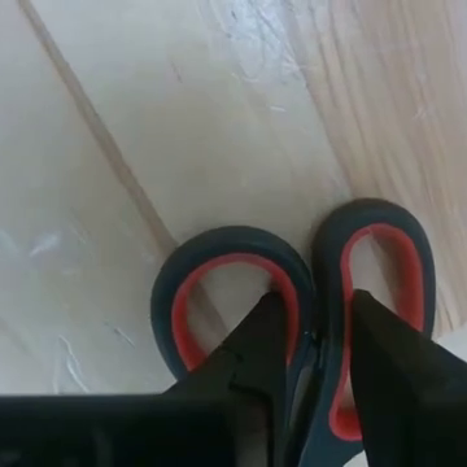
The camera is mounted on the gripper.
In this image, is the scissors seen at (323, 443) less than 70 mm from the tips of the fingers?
yes
